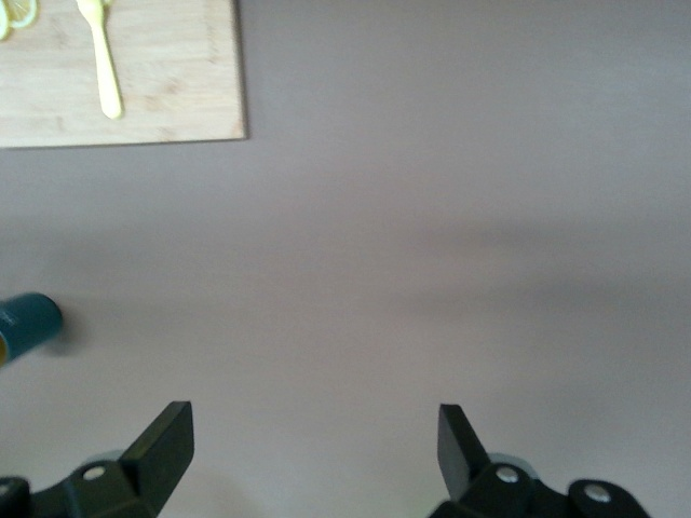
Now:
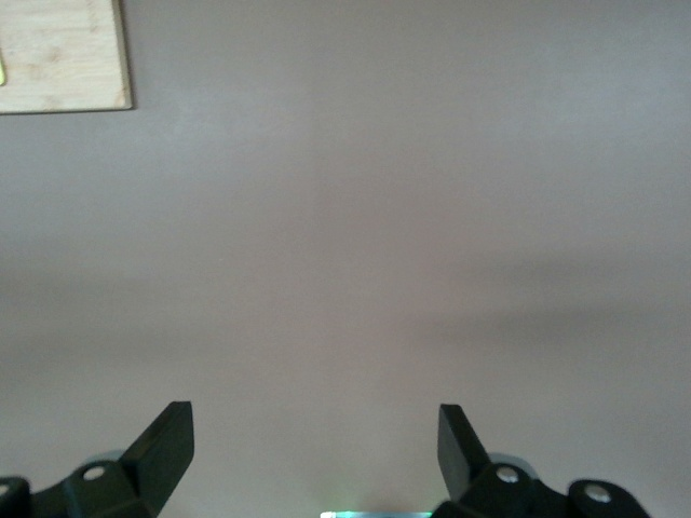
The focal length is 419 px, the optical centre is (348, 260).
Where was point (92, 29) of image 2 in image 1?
[211, 60]
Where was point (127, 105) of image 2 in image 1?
[242, 135]
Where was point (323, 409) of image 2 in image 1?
[425, 436]
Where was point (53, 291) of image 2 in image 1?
[158, 319]
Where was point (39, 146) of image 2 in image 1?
[149, 176]
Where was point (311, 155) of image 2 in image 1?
[429, 187]
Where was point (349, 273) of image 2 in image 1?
[460, 305]
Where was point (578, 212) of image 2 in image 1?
out of view
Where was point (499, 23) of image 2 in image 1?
[638, 50]
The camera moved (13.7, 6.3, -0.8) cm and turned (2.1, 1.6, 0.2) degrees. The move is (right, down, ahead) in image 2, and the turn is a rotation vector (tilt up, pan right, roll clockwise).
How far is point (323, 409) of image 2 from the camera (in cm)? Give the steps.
Same point in image 1: (425, 436)
Lens distortion: small
Corrected for the turn = (425, 436) rotated by (-2.1, -1.6, -0.2) degrees = (415, 453)
Disparity in x = 415 - 323 = 92 px
Pixels from centre = 415 - 348 = 67 px
Depth = (focal length × move right - pixels from centre × move ahead) / disparity = (419 × 13.7 - 67 × (-0.8)) / 92 = (5740.3 - (-53.6)) / 92 = 5793.9 / 92 = 63.0 cm
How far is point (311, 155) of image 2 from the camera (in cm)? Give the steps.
Same point in image 1: (429, 187)
Lens distortion: small
Corrected for the turn = (429, 187) rotated by (-2.1, -1.6, -0.2) degrees = (416, 203)
Disparity in x = 416 - 311 = 105 px
Pixels from centre = 416 - 348 = 68 px
Depth = (focal length × move right - pixels from centre × move ahead) / disparity = (419 × 13.7 - 68 × (-0.8)) / 105 = (5740.3 - (-54.4)) / 105 = 5794.7 / 105 = 55.2 cm
